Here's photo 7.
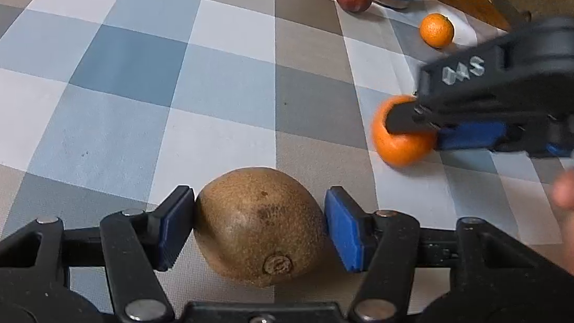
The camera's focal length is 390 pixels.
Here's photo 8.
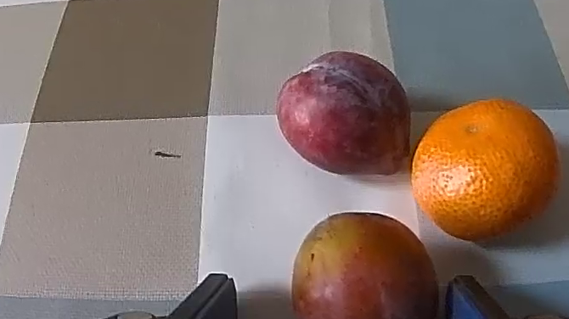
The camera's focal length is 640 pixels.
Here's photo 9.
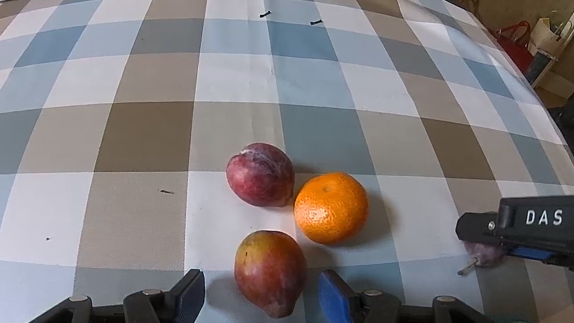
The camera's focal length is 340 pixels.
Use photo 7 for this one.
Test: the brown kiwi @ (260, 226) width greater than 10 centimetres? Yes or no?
No.
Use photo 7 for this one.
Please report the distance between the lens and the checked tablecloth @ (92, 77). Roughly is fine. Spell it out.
Twenty-two centimetres.
